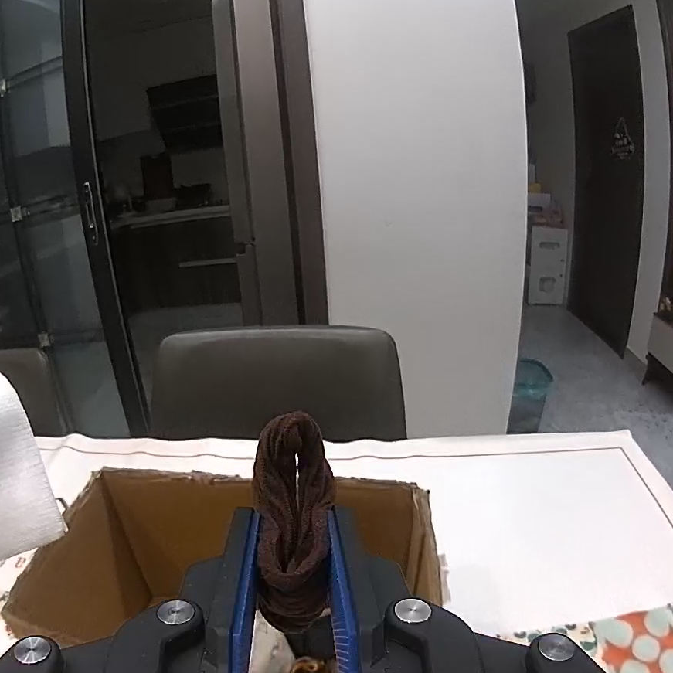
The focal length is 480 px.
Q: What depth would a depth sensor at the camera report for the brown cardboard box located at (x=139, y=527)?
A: 35.1 cm
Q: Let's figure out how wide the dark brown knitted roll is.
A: 1.6 cm
